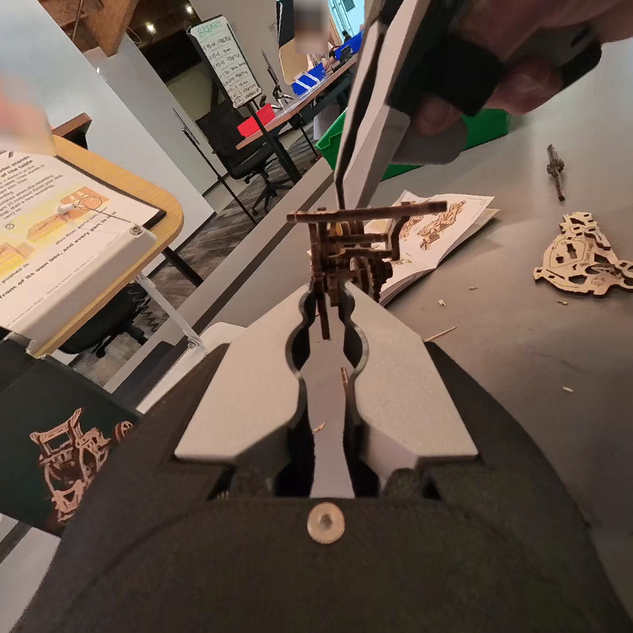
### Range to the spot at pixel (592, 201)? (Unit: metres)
0.248m

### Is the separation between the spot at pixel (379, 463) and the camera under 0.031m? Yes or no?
no

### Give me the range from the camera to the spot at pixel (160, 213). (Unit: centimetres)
33.7cm

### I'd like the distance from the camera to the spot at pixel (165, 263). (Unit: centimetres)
452.4cm

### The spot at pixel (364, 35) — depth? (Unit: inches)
6.9in

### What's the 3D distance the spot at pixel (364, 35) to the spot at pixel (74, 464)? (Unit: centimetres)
35.0cm

